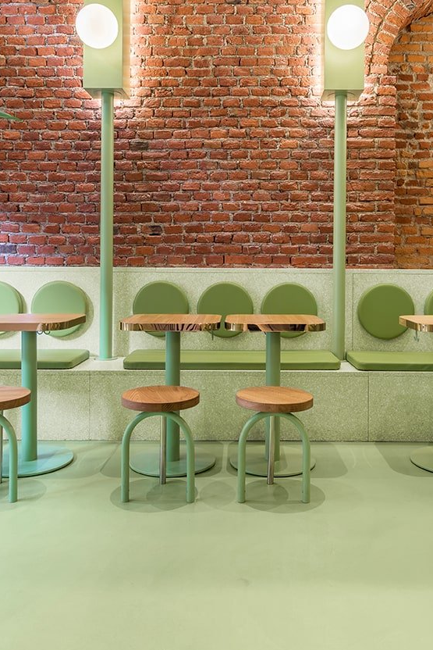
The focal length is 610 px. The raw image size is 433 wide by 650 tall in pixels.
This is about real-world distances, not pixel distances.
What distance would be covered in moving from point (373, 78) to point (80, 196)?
2469 millimetres

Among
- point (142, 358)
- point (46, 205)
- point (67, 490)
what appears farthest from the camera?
point (46, 205)

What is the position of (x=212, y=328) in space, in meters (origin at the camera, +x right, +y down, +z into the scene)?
(-0.02, 0.01, 3.47)

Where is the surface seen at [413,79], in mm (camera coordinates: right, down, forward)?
(1623, -2022, 4860)

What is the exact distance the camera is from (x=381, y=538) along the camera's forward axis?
2.73 metres

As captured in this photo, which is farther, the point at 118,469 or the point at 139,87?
the point at 139,87

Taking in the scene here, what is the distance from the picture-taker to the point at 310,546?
2.64m

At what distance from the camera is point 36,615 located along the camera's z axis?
215cm

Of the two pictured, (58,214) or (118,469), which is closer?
(118,469)

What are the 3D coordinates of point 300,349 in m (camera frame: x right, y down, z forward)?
(0.62, 0.17, 4.58)

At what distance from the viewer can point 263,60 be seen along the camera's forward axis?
15.1ft

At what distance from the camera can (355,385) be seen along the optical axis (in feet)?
13.3

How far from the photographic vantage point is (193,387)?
4112 millimetres

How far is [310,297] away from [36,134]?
2486 millimetres

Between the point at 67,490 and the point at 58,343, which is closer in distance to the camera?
the point at 67,490

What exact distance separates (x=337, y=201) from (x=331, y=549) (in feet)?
8.28

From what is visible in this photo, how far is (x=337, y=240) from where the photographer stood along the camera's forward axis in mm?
4395

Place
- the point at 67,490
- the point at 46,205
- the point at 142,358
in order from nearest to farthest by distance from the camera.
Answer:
1. the point at 67,490
2. the point at 142,358
3. the point at 46,205

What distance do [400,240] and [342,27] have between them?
1.80 m

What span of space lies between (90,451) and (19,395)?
0.84m

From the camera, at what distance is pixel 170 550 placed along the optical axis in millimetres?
2605

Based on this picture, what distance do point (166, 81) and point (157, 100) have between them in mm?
163

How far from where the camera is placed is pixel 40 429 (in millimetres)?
4115
